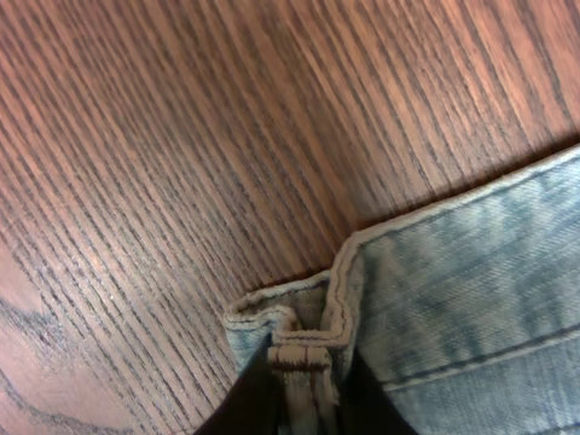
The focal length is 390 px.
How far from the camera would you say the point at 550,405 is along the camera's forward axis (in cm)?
10.3

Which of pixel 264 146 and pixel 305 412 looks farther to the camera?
pixel 264 146

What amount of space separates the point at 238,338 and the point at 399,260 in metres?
0.05

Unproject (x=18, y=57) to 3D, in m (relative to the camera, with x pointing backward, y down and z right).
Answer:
(-0.099, -0.039, -0.066)

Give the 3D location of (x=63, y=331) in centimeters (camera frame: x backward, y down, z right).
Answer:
(-10.8, 3.1, -6.1)

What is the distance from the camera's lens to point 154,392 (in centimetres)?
10.9

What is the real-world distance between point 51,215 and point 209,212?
0.04 metres

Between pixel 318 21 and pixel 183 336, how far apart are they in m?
0.09

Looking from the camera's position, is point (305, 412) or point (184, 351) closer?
point (305, 412)

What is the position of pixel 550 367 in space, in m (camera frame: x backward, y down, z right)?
(-0.101, 0.041, 0.070)

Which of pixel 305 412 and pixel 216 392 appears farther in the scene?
pixel 216 392

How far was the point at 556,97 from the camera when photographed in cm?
9.3

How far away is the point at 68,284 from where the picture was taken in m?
0.11

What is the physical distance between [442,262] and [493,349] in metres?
0.03

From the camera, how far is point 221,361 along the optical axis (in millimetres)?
107

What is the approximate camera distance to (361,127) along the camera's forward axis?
0.316 ft

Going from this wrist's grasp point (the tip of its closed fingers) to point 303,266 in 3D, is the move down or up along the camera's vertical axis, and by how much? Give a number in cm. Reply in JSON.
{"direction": "up", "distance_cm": 2.1}

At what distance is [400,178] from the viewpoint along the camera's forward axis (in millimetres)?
98

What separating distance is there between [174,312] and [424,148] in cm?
7.8

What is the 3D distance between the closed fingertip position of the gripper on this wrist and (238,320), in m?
0.02

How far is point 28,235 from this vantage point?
0.10 m

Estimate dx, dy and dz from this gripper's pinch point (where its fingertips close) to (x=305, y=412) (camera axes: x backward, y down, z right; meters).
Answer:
(0.019, 0.004, -0.001)

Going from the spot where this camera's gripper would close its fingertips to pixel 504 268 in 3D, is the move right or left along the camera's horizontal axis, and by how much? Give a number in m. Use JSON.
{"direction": "right", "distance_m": 0.051}

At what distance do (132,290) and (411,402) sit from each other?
8.1 centimetres

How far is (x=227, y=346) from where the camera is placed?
0.11 m
